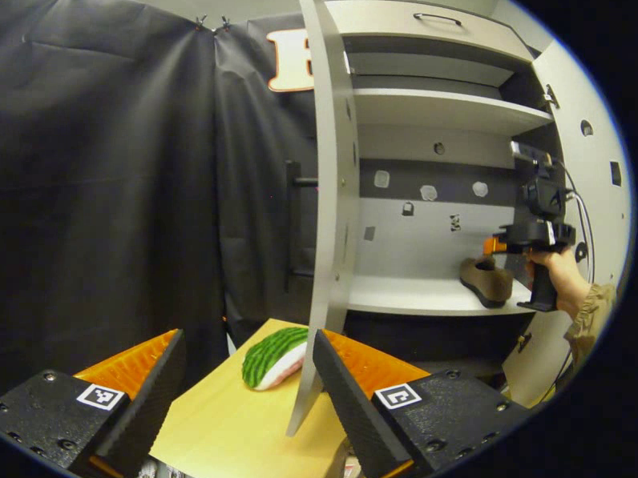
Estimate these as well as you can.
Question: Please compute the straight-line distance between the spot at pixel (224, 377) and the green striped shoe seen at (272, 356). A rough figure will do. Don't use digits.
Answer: six inches

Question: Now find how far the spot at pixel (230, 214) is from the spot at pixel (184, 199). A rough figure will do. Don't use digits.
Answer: seven inches

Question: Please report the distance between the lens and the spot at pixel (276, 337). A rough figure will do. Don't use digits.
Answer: twenty-seven inches

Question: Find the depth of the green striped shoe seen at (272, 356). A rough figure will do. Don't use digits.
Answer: twenty-five inches

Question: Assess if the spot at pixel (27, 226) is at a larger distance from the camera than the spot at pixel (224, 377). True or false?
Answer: false

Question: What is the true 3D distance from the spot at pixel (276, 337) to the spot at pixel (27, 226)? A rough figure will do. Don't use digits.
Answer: twenty-eight inches

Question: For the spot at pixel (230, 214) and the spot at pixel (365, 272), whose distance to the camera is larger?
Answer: the spot at pixel (230, 214)

